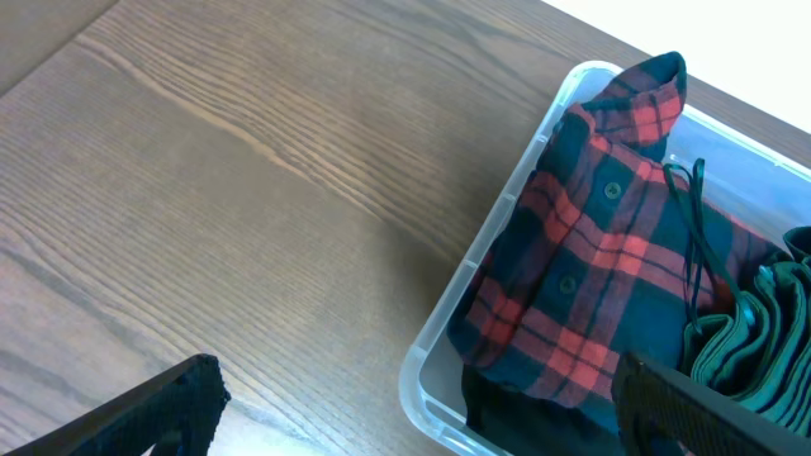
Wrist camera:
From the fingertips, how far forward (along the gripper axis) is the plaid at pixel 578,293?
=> Estimated 0.13 metres.
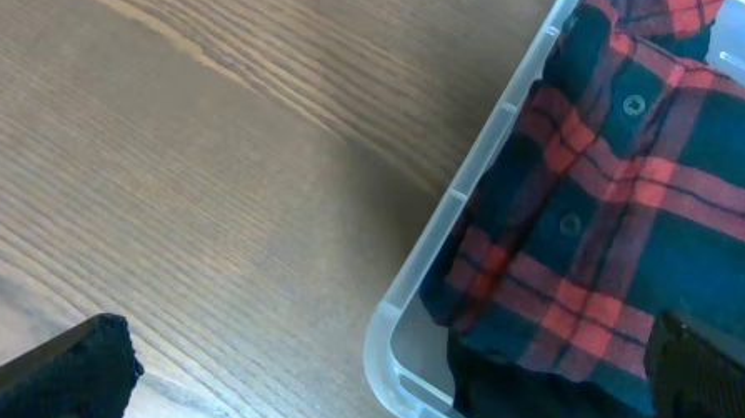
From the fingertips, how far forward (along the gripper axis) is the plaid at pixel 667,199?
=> Estimated 0.15 metres.
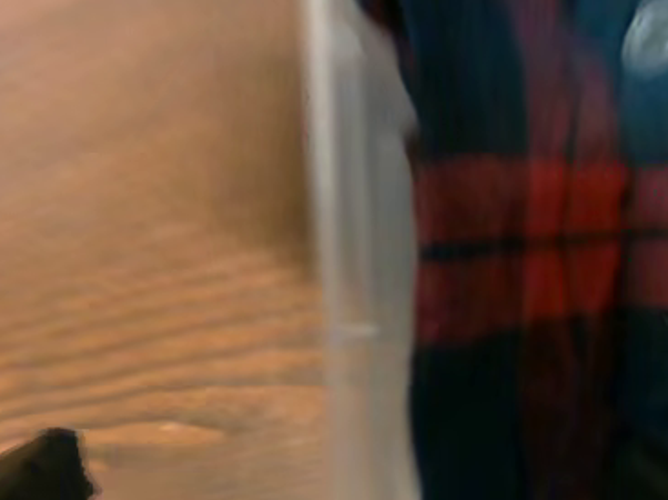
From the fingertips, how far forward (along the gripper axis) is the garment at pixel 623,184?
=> Estimated 0.12 metres.
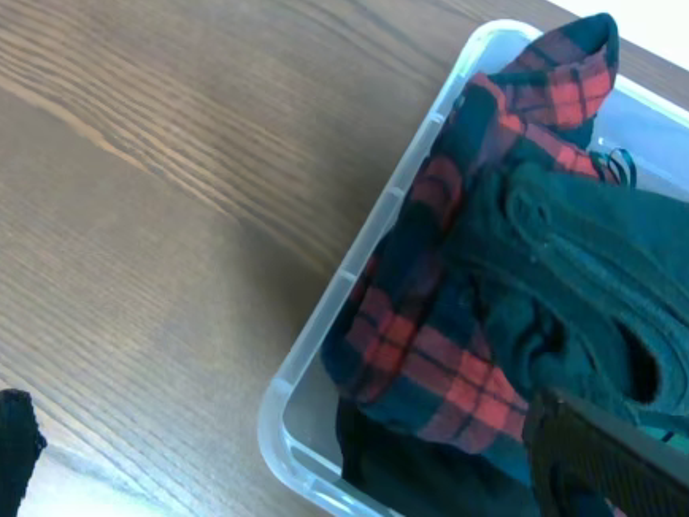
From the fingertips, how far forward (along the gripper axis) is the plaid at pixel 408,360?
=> Estimated 0.12 metres.
